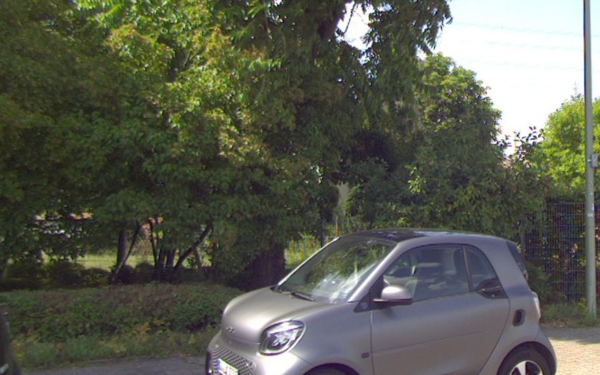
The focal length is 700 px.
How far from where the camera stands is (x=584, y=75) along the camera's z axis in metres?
10.7

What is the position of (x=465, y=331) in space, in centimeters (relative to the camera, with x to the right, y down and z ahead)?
(131, 110, 542)

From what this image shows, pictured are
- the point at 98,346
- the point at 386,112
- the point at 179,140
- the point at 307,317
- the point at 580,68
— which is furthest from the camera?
the point at 386,112

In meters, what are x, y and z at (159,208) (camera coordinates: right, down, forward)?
(-1.82, 0.28, 9.70)

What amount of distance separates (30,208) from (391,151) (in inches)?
236

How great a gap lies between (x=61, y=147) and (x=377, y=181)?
4316 mm

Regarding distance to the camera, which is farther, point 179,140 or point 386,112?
point 386,112

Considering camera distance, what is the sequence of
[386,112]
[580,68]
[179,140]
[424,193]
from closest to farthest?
1. [179,140]
2. [424,193]
3. [580,68]
4. [386,112]

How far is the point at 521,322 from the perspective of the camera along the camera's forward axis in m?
5.78

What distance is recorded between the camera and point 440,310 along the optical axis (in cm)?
533

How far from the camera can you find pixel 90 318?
28.8 feet

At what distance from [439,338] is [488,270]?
85 cm

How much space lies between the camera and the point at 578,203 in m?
12.7

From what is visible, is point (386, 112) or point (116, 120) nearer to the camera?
point (116, 120)

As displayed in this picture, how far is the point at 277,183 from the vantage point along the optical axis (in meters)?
9.77

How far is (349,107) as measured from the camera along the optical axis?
1136 cm

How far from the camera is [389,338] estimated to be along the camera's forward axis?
511 centimetres

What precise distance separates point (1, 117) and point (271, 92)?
331 cm

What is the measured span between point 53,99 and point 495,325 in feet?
23.2

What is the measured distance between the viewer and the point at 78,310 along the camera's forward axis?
28.8 feet

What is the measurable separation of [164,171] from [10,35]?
9.59ft

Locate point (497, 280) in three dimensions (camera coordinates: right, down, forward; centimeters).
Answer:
(164, 74, 563)

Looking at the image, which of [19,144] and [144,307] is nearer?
[144,307]
